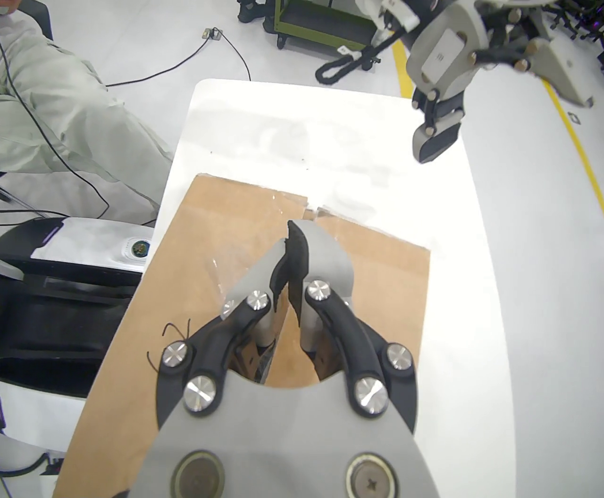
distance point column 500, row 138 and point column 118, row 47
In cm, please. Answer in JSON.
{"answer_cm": 244.1}
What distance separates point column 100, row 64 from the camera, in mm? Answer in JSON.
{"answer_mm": 1242}
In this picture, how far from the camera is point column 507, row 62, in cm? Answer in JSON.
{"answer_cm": 13.3}
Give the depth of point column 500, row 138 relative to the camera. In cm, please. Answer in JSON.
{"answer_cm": 130.8}
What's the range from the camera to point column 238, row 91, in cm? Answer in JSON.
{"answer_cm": 47.9}
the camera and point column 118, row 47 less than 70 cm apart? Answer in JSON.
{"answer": false}
